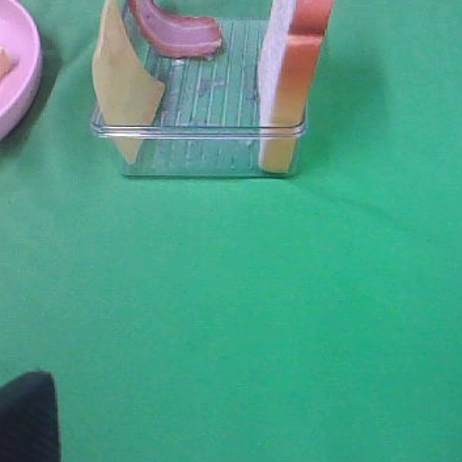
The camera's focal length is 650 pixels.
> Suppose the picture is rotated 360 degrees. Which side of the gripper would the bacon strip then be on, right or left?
left
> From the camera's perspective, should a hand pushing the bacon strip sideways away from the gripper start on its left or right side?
right
